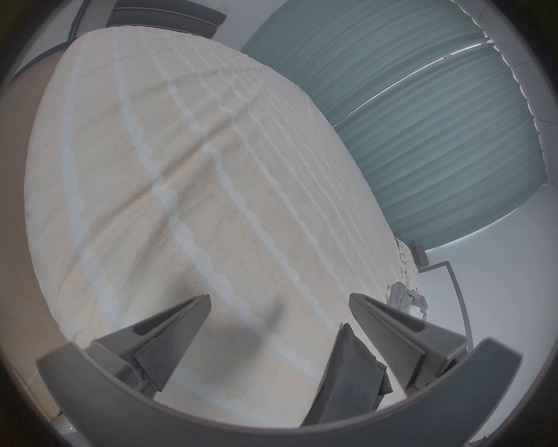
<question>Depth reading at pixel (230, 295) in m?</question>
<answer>0.127 m.</answer>
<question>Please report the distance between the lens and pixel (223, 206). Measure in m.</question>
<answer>0.156 m.</answer>
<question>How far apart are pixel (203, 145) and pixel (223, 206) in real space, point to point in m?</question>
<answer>0.084 m.</answer>
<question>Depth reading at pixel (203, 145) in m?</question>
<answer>0.161 m.</answer>
